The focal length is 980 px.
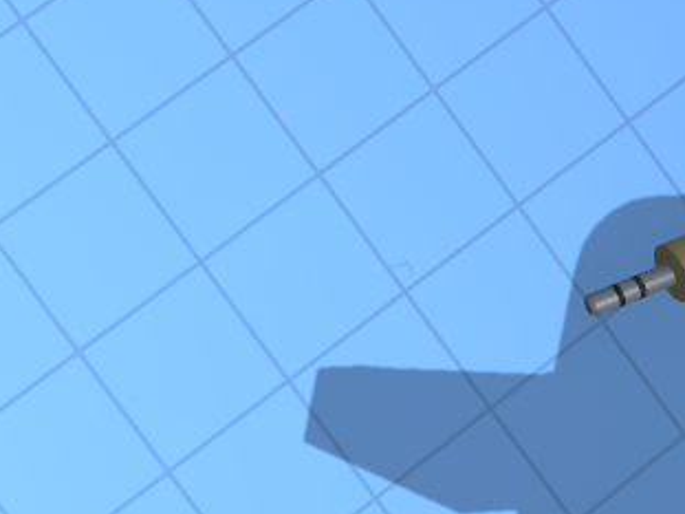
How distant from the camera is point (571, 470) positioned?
0.154 metres

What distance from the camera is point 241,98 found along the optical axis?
0.146 m

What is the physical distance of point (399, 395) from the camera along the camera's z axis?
15.0 centimetres

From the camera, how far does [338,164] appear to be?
0.148 metres

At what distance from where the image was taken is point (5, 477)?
0.142m

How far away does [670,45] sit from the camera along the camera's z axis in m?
0.156

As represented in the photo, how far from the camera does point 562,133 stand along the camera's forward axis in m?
0.153

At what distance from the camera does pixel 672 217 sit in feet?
0.512
